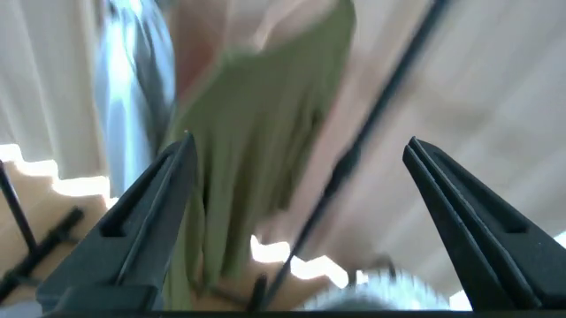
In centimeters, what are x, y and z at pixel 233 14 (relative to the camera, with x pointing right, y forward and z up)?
(-11.1, 68.4, 34.6)

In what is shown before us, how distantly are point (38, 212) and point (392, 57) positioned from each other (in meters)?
1.233

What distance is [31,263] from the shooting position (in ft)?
2.935

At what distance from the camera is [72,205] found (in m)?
1.038

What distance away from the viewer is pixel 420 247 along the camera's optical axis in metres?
0.912

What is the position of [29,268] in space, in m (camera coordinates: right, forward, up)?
(-0.783, 0.888, -0.341)

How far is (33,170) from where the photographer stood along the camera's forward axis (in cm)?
107.3

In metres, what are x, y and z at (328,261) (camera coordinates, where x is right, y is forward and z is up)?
(0.186, 1.105, -0.397)

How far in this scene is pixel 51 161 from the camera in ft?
3.664

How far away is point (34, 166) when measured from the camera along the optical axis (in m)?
1.083

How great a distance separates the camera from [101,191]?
110.6cm

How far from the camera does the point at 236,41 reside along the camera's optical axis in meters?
0.720

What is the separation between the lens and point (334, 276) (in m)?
1.055

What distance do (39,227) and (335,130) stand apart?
3.414ft
